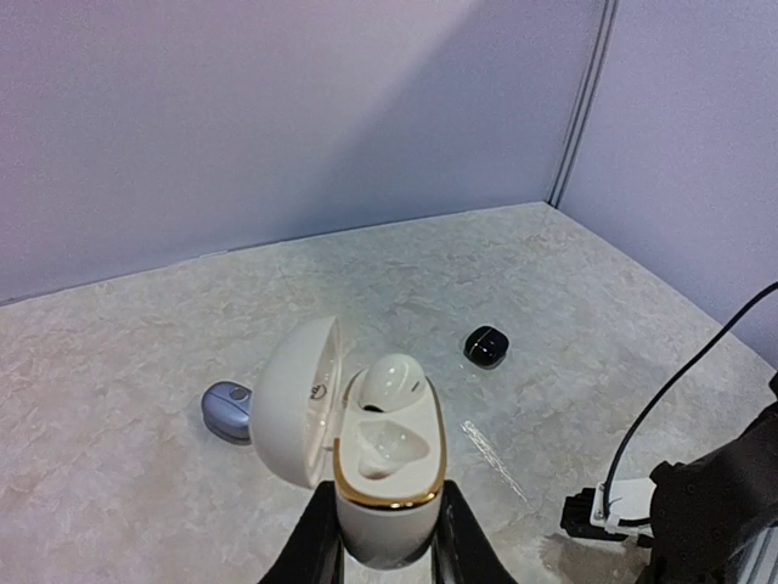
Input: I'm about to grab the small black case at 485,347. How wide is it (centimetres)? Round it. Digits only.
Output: 5
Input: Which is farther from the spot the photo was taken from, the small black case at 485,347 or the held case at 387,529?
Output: small black case
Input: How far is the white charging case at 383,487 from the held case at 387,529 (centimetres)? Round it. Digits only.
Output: 1
